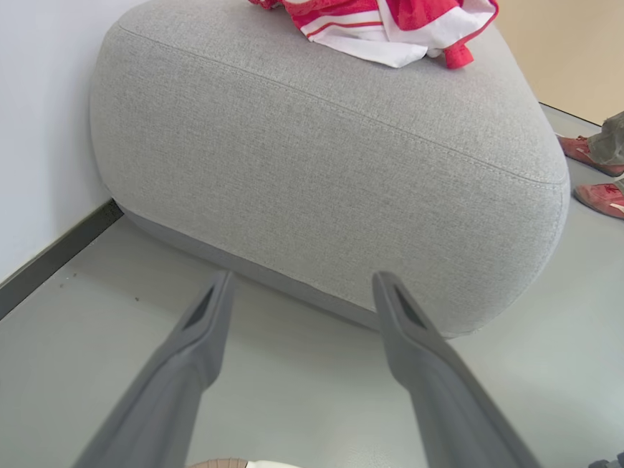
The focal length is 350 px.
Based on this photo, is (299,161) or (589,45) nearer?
(299,161)

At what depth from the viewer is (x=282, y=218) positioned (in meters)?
0.377

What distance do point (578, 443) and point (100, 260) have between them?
0.743 meters

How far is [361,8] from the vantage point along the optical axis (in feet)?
1.065

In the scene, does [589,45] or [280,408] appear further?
[589,45]

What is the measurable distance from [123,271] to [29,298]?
114 millimetres

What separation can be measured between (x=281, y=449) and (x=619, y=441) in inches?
20.67

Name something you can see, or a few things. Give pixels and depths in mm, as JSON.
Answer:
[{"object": "seat", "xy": [317, 148], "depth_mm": 329}]

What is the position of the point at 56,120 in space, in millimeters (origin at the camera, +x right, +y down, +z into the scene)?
(-298, -133, 396)

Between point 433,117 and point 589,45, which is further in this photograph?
point 589,45

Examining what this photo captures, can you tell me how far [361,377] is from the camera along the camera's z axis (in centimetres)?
48.2

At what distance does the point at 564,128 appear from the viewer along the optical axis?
153.1cm

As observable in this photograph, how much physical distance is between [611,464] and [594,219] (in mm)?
872

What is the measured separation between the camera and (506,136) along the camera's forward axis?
32.5 centimetres

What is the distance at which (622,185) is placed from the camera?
0.992 metres

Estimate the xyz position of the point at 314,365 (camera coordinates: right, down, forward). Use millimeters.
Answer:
(5, 179, 477)

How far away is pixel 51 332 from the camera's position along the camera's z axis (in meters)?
0.413

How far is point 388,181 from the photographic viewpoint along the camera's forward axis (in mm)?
328
